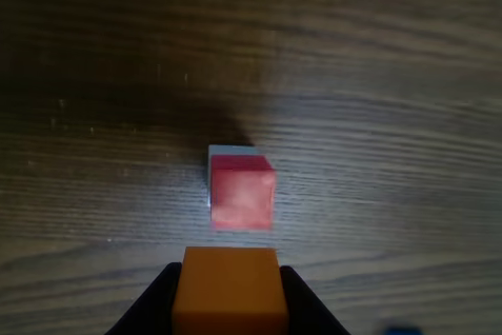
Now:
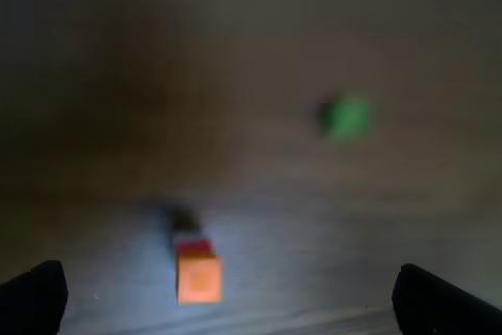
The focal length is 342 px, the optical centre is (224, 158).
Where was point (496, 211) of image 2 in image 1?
out of view
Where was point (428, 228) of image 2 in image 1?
out of view
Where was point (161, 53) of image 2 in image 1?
out of view
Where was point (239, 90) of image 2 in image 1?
out of view
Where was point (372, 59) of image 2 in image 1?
out of view
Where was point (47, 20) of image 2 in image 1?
out of view
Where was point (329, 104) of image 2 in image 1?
out of view
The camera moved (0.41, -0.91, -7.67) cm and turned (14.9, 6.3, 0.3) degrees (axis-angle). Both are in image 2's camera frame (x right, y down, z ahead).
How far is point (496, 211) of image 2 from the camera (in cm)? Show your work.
Same point in image 1: out of view, so can't triangulate
Depth by eye ≈ 30.6 cm
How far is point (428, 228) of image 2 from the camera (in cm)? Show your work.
Same point in image 1: out of view, so can't triangulate
Depth by eye ≈ 29.3 cm
